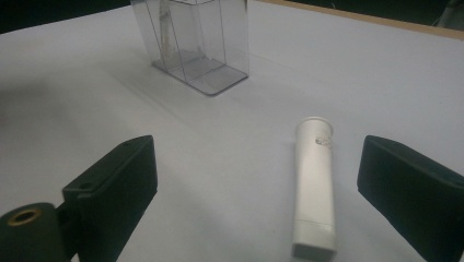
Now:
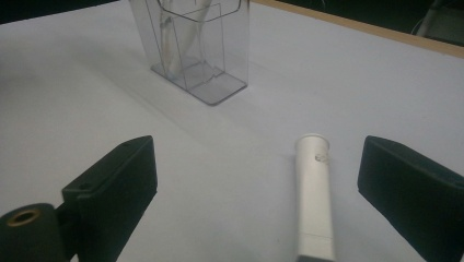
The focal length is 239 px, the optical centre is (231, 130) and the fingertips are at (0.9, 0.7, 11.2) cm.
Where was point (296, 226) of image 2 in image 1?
[293, 215]
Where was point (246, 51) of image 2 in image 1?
[247, 43]
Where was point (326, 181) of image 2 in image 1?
[327, 165]
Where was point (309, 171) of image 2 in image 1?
[309, 155]
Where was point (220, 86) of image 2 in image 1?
[220, 78]
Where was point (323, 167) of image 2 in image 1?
[324, 151]
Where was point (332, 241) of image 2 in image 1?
[332, 229]
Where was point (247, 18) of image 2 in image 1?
[245, 7]
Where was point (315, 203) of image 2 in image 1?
[314, 188]
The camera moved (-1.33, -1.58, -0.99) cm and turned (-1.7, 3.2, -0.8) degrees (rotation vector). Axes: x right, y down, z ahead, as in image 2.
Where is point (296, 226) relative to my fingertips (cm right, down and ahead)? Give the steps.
Match in image 1: (293, 215)
Lens distortion: small
Corrected for the turn = (293, 215) rotated by (1.7, -3.2, 0.8) degrees = (277, 207)
Shift in x = 277 - 296 = -19 px
Pixels from centre = 277 - 231 = 46 px
Depth = (focal length * move right - pixels from centre * move ahead) / shift = (239 * (-1.33) - 46 * (-0.99)) / (-19) = (-317.87 - (-45.54)) / (-19) = -272.33 / (-19) = 14.3 cm
Right of the camera = (x - centre x) * depth / focal length = (296 - 231) * 14.3 / 239 = 3.9 cm
Down from the camera = (y - centre y) * depth / focal length = (226 - 130) * 14.3 / 239 = 5.7 cm
From the fingertips = (right, down, depth) - fingertips = (3.9, 5.7, 14.3) - (0.9, 0.7, 11.2) = (3.0, 5.0, 3.1) cm
Between the fingers? no
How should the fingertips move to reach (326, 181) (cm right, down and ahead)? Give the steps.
Match in image 1: (327, 165)
Lens distortion: small
Corrected for the turn = (327, 165) rotated by (1.7, -3.2, 0.8) degrees = (311, 158)
Shift in y = 158 - 181 = -23 px
Pixels from centre = 158 - 130 = 28 px
Depth = (focal length * move down - pixels from centre * move ahead) / shift = (239 * (-1.58) - 28 * (-0.99)) / (-23) = (-377.62 - (-27.72)) / (-23) = -349.9 / (-23) = 15.2 cm
Right of the camera = (x - centre x) * depth / focal length = (326 - 231) * 15.2 / 239 = 6.0 cm
Down from the camera = (y - centre y) * depth / focal length = (181 - 130) * 15.2 / 239 = 3.2 cm
From the fingertips = (right, down, depth) - fingertips = (6.0, 3.2, 15.2) - (0.9, 0.7, 11.2) = (5.1, 2.5, 4.0) cm
Between the fingers? no
